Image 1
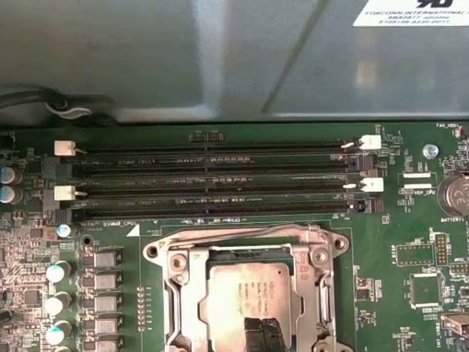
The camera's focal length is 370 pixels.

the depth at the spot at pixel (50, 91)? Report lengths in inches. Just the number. 5.8
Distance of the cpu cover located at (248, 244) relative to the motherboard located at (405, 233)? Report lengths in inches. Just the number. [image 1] 3.3
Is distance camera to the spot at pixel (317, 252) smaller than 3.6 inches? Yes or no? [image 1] No
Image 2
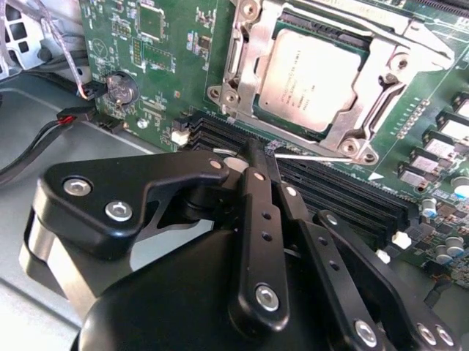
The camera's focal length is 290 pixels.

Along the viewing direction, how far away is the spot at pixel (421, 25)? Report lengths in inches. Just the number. 4.3
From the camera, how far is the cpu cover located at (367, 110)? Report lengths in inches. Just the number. 5.3
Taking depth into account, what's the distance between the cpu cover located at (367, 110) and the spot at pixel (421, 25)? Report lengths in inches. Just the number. 1.5
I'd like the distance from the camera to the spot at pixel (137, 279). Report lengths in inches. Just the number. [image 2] 2.5
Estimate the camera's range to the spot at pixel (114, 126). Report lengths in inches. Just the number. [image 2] 8.6
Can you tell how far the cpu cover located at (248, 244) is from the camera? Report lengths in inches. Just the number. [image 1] 7.1
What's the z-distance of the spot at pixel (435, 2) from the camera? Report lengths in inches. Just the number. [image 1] 3.2
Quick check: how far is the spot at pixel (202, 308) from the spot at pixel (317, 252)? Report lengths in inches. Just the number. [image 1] 2.4
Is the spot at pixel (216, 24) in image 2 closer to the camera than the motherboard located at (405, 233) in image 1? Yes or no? Yes
